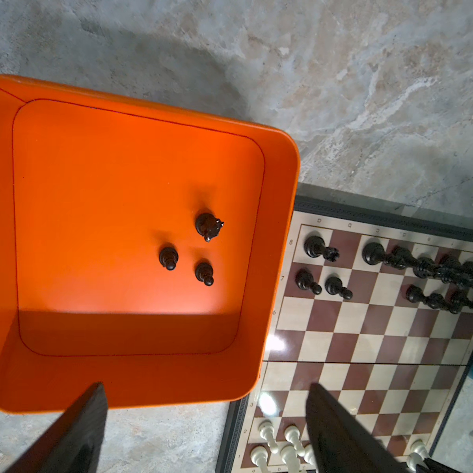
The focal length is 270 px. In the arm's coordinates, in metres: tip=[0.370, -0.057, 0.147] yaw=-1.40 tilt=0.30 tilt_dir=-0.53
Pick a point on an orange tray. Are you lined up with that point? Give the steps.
Orange tray: at (94, 173)
Where the gripper would land: (171, 267)
Error right in the picture ≈ -0.054 m
Error up in the picture ≈ 0.072 m
Picture right, in the arm's axes = (cos(yaw), sin(yaw)) = (cos(-1.40), sin(-1.40)) = (0.170, -0.985)
Picture up, in the arm's axes = (-sin(yaw), cos(yaw)) = (0.985, 0.170)
Move = error right × picture right + error up × picture up = -0.054 × (0.170, -0.985) + 0.072 × (0.985, 0.170) = (0.062, 0.065) m
New position = tip + move = (0.370, -0.057) + (0.062, 0.065) = (0.432, 0.008) m
Length of the move = √(0.062² + 0.065²) = 0.090 m
Lined up (within 0.02 m)? 0.090 ≥ 0.02, so no
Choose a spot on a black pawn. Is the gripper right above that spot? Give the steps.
Black pawn: at (333, 284)
Where the gripper would land: (171, 267)
Error right in the picture ≈ 0.141 m
Error up in the picture ≈ -0.018 m
Picture right, in the arm's axes = (cos(yaw), sin(yaw)) = (cos(-1.40), sin(-1.40)) = (0.170, -0.985)
Picture up, in the arm's axes = (-sin(yaw), cos(yaw)) = (0.985, 0.170)
Move = error right × picture right + error up × picture up = 0.141 × (0.170, -0.985) + (-0.018) × (0.985, 0.170) = (0.006, -0.142) m
New position = tip + move = (0.370, -0.057) + (0.006, -0.142) = (0.376, -0.199) m
Length of the move = √(0.006² + (-0.142)²) = 0.142 m
Lined up (within 0.02 m)? 0.142 ≥ 0.02, so no
